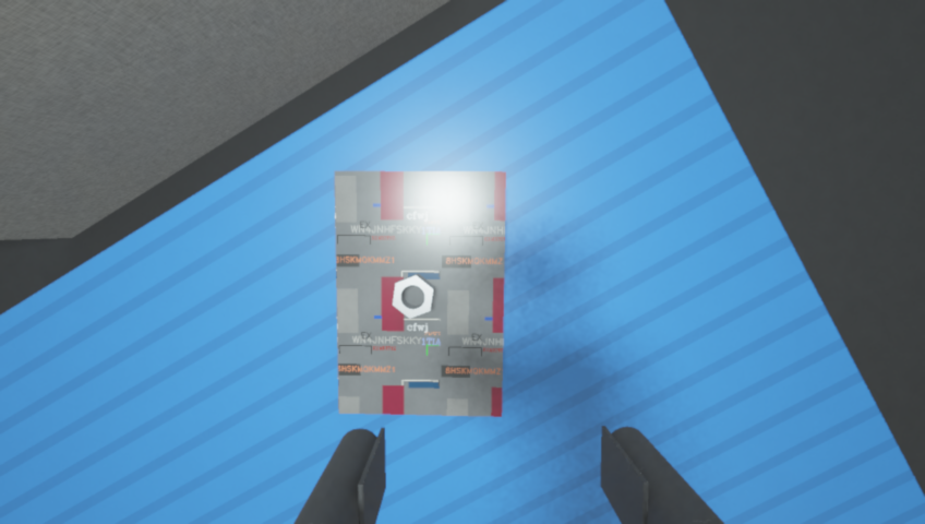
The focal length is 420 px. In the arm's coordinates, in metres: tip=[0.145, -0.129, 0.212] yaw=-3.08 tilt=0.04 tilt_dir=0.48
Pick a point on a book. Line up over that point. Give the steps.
Book: at (467, 297)
Spot straight below the gripper: (481, 303)
Offset right in the picture: about -0.013 m
Offset up in the picture: about 0.005 m
Picture right, in the arm's axes = (cos(yaw), sin(yaw)) = (cos(-3.08), sin(-3.08)) = (-0.998, -0.062)
Picture up, in the arm's axes = (-sin(yaw), cos(yaw)) = (0.062, -0.998)
Move = offset right * picture right + offset up * picture up = -0.013 * (-0.998, -0.062) + 0.005 * (0.062, -0.998) = (0.013, -0.004) m
New position = tip + move = (0.145, -0.129) + (0.013, -0.004) = (0.158, -0.133) m
Length of the move = sqrt(0.013^2 + (-0.004)^2) = 0.014 m
Lined up to begin with (within 0.02 m)? 0.014 < 0.02, so yes
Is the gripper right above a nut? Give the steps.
Nut: at (403, 301)
Spot straight below the gripper: (481, 303)
Offset right in the picture: about -0.067 m
Offset up in the picture: about 0.003 m
Picture right, in the arm's axes = (cos(yaw), sin(yaw)) = (cos(-3.08), sin(-3.08)) = (-0.998, -0.062)
Picture up, in the arm's axes = (-sin(yaw), cos(yaw)) = (0.062, -0.998)
Move = offset right * picture right + offset up * picture up = -0.067 * (-0.998, -0.062) + 0.003 * (0.062, -0.998) = (0.067, 0.001) m
New position = tip + move = (0.145, -0.129) + (0.067, 0.001) = (0.212, -0.128) m
Length of the move = sqrt(0.067^2 + 0.001^2) = 0.067 m
Lined up (within 0.02 m)? 0.067 >= 0.02, so no
